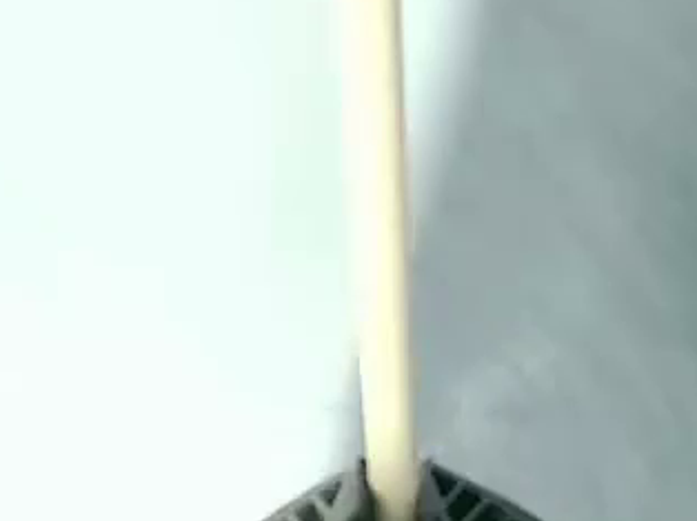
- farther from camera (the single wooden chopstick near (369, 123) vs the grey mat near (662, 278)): grey mat
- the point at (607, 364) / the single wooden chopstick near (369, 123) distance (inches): 13
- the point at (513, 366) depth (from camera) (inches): 18
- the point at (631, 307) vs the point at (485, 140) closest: point at (631, 307)
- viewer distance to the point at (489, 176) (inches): 19
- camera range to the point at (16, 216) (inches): 20
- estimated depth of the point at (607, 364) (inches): 16
